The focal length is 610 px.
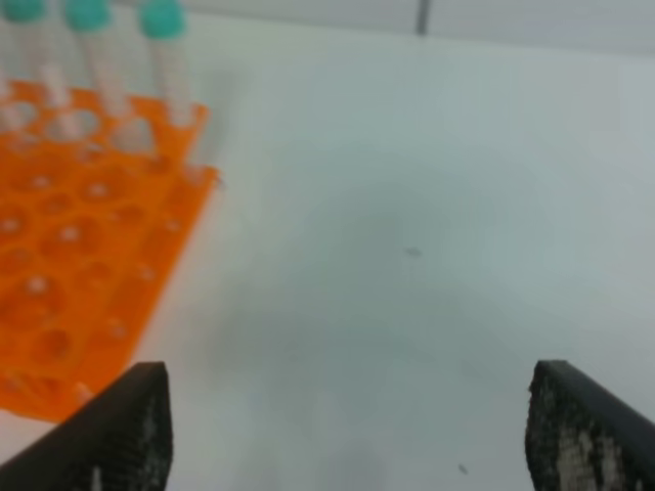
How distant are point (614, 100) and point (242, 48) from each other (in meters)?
0.279

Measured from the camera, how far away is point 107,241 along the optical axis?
28.8cm

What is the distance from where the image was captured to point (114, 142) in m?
0.327

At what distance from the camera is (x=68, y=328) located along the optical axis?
25.7 centimetres

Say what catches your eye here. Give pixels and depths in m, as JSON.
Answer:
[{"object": "rack", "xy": [61, 275], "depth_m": 0.275}]

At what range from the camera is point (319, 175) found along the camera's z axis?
393 millimetres

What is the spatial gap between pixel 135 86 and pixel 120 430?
15.47 inches

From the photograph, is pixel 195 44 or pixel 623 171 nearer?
pixel 623 171

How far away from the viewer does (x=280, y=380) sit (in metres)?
0.300

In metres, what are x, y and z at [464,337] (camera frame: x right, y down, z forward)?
(0.072, 0.045, 0.319)

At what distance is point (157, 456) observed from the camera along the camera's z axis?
0.339 ft

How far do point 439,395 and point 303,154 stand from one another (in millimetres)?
184

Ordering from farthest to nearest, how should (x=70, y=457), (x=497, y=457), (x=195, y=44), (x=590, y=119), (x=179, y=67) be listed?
(x=195, y=44) → (x=590, y=119) → (x=179, y=67) → (x=497, y=457) → (x=70, y=457)

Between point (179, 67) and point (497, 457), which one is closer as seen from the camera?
point (497, 457)

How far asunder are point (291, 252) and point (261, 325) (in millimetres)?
52

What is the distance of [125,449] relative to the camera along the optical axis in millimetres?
90

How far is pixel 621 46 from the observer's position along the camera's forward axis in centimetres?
45.8

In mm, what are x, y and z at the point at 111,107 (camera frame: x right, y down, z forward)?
(-111, -73, 322)
